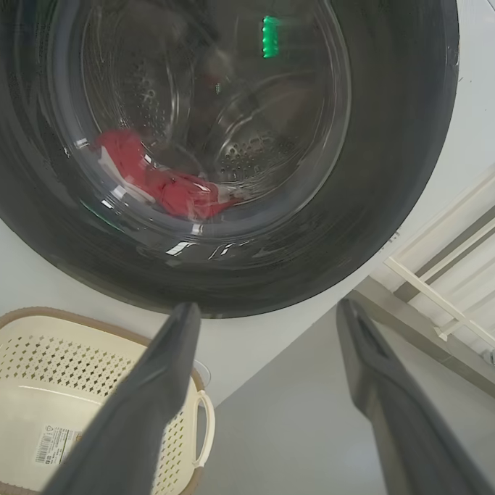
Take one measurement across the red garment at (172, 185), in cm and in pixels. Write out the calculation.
Actual size ≈ 16.2 cm
Opposite edges: (98, 138), (216, 214)
Apparent size = √((216 - 98)² + (214 - 138)²) = 140 px
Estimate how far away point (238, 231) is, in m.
0.44
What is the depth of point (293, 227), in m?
0.40
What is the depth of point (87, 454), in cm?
6.0
